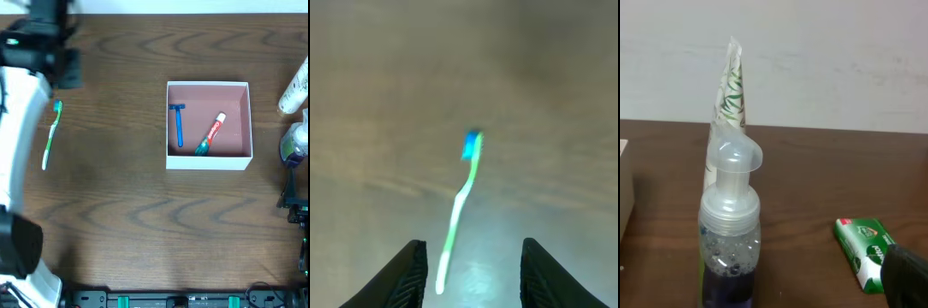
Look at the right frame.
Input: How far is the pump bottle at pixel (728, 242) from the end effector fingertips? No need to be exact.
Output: 9 cm.
